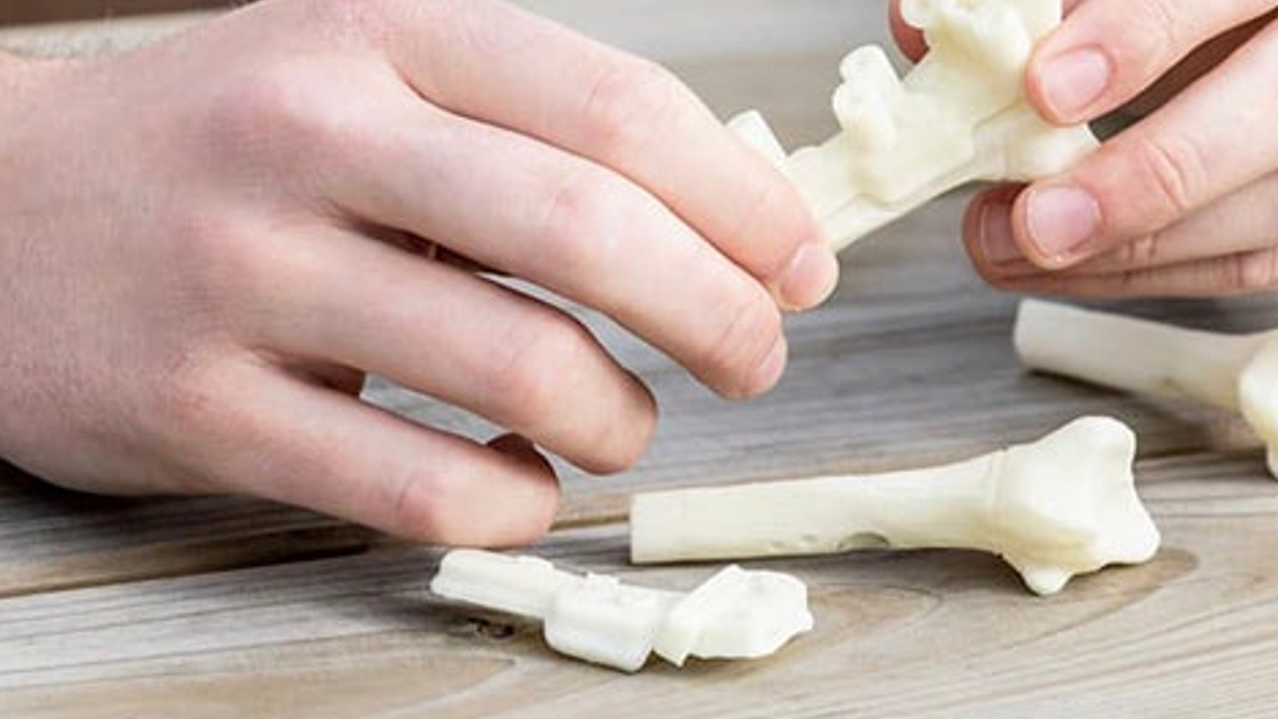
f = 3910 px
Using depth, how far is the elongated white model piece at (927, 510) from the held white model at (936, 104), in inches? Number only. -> 2.5
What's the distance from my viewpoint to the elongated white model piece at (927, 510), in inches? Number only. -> 23.8
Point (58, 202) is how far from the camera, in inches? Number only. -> 24.0
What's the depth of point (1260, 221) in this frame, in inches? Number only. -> 25.6
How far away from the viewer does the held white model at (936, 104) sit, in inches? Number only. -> 24.3
